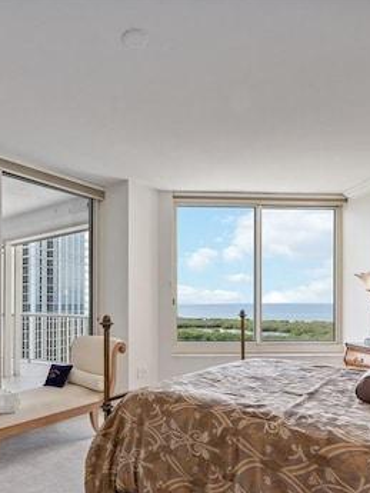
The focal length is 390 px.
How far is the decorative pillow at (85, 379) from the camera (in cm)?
364.3
